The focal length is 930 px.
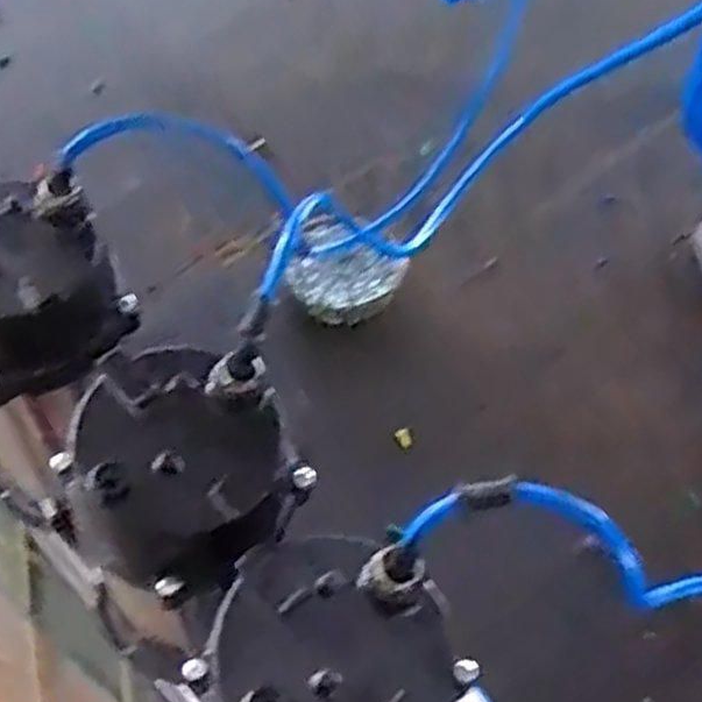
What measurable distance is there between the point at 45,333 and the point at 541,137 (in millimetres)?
593

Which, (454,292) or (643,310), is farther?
(454,292)

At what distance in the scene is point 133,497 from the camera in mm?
461

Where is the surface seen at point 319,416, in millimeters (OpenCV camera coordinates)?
(-33, 68, 966)

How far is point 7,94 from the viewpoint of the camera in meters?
0.999

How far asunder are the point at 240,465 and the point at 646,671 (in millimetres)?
357

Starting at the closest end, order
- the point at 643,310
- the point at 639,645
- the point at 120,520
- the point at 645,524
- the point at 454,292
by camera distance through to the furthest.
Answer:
the point at 120,520 → the point at 639,645 → the point at 645,524 → the point at 643,310 → the point at 454,292

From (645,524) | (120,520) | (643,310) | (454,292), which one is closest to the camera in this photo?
(120,520)

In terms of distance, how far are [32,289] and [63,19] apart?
628 mm

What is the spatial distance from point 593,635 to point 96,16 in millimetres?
832

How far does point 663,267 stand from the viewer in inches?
34.20

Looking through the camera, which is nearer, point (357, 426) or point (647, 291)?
point (647, 291)

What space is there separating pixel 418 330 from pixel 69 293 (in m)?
0.484

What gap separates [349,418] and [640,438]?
12.43 inches

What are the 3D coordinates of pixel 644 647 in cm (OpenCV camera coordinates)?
(20.4, 20.7, 65.3)

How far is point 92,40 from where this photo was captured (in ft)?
3.504

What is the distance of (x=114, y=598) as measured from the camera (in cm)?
65.5

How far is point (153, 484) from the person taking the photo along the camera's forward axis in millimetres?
466

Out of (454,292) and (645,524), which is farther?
(454,292)

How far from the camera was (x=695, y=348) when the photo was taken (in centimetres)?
83.9

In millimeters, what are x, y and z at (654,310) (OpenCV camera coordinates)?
(270, -36, 848)

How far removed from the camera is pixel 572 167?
0.941 metres

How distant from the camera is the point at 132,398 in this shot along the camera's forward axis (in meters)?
0.480
